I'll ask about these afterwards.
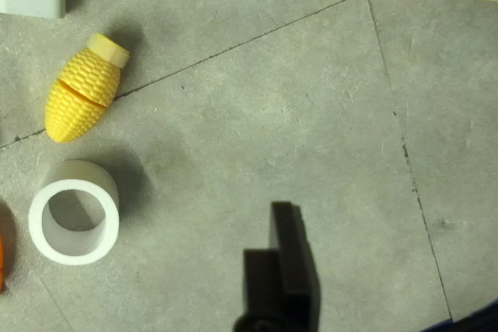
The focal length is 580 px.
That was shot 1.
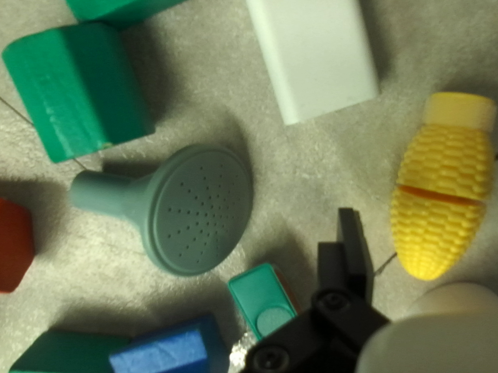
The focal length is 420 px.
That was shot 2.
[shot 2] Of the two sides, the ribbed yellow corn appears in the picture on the right.
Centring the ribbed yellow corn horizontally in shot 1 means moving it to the right.
